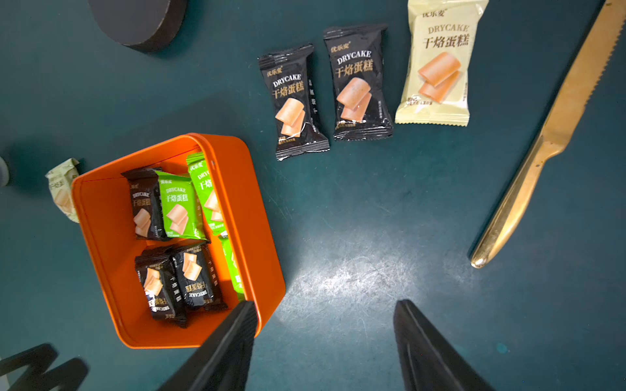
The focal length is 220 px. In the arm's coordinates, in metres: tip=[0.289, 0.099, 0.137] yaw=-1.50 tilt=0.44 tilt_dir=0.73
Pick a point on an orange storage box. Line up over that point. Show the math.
Orange storage box: pixel (101, 192)
Spot straight below the gripper: (358, 232)
Offset right in the picture ≈ -0.296 m
Offset up in the picture ≈ 0.030 m
Picture right, in the arm's axes = (cos(yaw), sin(yaw)) = (cos(-1.50), sin(-1.50)) = (0.071, -0.997)
Picture up, in the arm's axes = (-sin(yaw), cos(yaw)) = (0.997, 0.071)
Move = offset right × picture right + offset up × picture up = -0.296 × (0.071, -0.997) + 0.030 × (0.997, 0.071) = (0.009, 0.297) m
Target = tip + move = (0.289, 0.099) + (0.009, 0.297) = (0.298, 0.396) m
Distance to move = √(0.009² + 0.297²) = 0.297 m
Lined up already (within 0.02 m)? 0.297 ≥ 0.02, so no
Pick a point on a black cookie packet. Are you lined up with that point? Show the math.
Black cookie packet: pixel (364, 121)
Spot straight below the gripper: (358, 232)
Offset right in the picture ≈ 0.004 m
Offset up in the picture ≈ 0.096 m
Picture right, in the arm's axes = (cos(yaw), sin(yaw)) = (cos(-1.50), sin(-1.50)) = (0.071, -0.997)
Picture up, in the arm's axes = (-sin(yaw), cos(yaw)) = (0.997, 0.071)
Move = offset right × picture right + offset up × picture up = 0.004 × (0.071, -0.997) + 0.096 × (0.997, 0.071) = (0.096, 0.003) m
Target = tip + move = (0.289, 0.099) + (0.096, 0.003) = (0.385, 0.102) m
Distance to move = √(0.096² + 0.003²) = 0.096 m
Lined up (within 0.02 m)? 0.096 ≥ 0.02, so no
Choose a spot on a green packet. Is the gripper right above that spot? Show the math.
Green packet: pixel (179, 200)
Spot straight below the gripper: (358, 232)
Offset right in the picture ≈ -0.202 m
Offset up in the picture ≈ 0.023 m
Picture right, in the arm's axes = (cos(yaw), sin(yaw)) = (cos(-1.50), sin(-1.50)) = (0.071, -0.997)
Picture up, in the arm's axes = (-sin(yaw), cos(yaw)) = (0.997, 0.071)
Move = offset right × picture right + offset up × picture up = -0.202 × (0.071, -0.997) + 0.023 × (0.997, 0.071) = (0.009, 0.203) m
Target = tip + move = (0.289, 0.099) + (0.009, 0.203) = (0.298, 0.302) m
Distance to move = √(0.009² + 0.203²) = 0.203 m
Lined up (within 0.02 m)? 0.203 ≥ 0.02, so no
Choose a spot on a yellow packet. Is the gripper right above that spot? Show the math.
Yellow packet: pixel (442, 21)
Spot straight below the gripper: (358, 232)
Offset right in the picture ≈ 0.059 m
Offset up in the picture ≈ 0.162 m
Picture right, in the arm's axes = (cos(yaw), sin(yaw)) = (cos(-1.50), sin(-1.50)) = (0.071, -0.997)
Picture up, in the arm's axes = (-sin(yaw), cos(yaw)) = (0.997, 0.071)
Move = offset right × picture right + offset up × picture up = 0.059 × (0.071, -0.997) + 0.162 × (0.997, 0.071) = (0.166, -0.047) m
Target = tip + move = (0.289, 0.099) + (0.166, -0.047) = (0.455, 0.052) m
Distance to move = √(0.166² + (-0.047)²) = 0.173 m
Lined up (within 0.02 m)? 0.173 ≥ 0.02, so no
